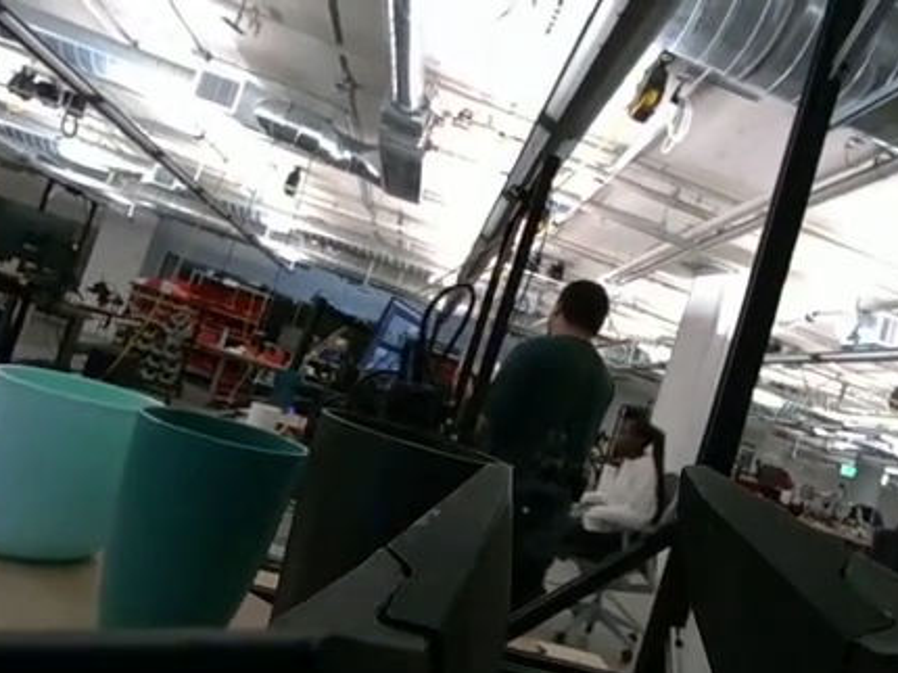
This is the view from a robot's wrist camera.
In this image, the green cup at <214, 469> sits on the gripper's left.
The axial distance from the jaws to the green cup at <214, 469> is 166 mm.
